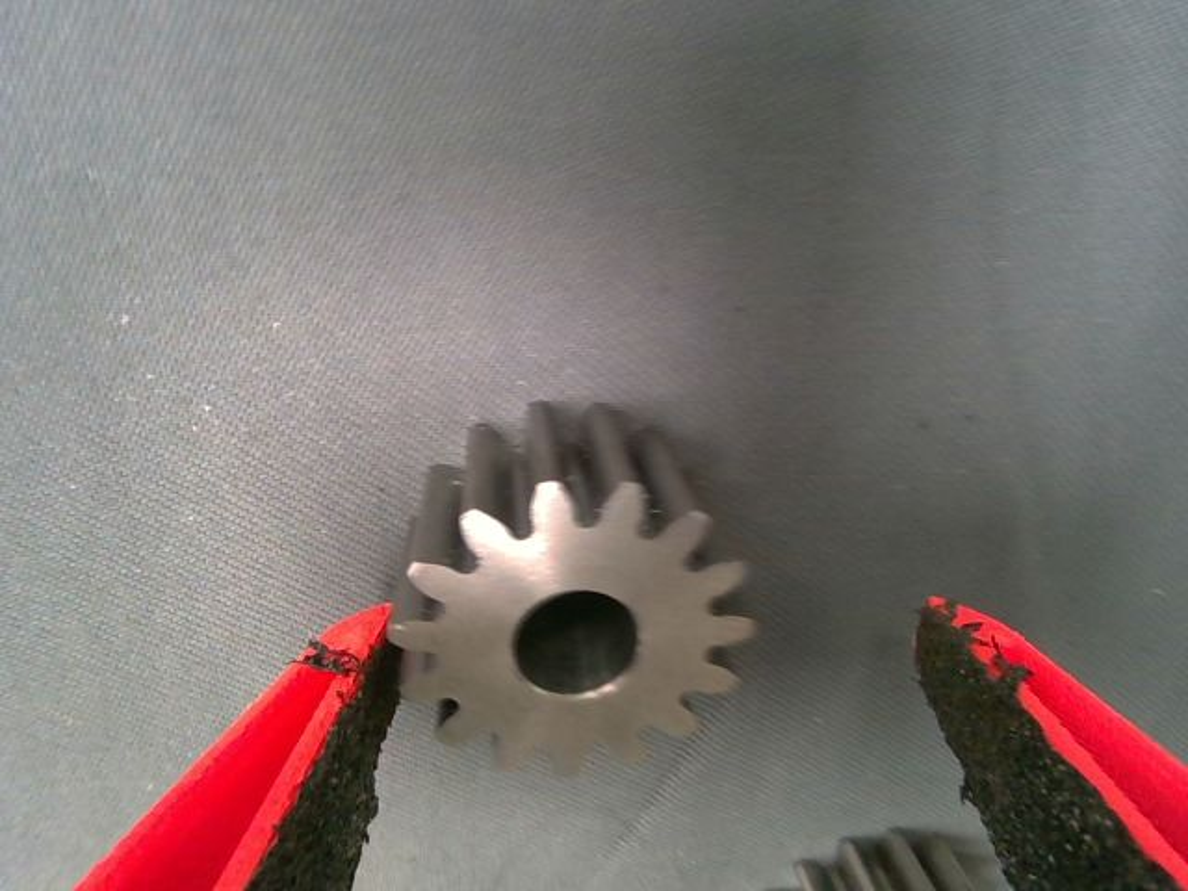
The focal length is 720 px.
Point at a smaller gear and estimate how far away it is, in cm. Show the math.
Position in the image: (567, 622)
Edges: (406, 693), (697, 506)
Size in pixels = √((697 − 406)² + (693 − 506)²) = 346 px
Physical size ≈ 3.9 cm
Depth = focal length × physical size / size in pixels = 720 × 3.9 / 346 = 8.1 cm
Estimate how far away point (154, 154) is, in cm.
7.9
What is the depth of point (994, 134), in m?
0.092
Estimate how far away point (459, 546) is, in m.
0.081
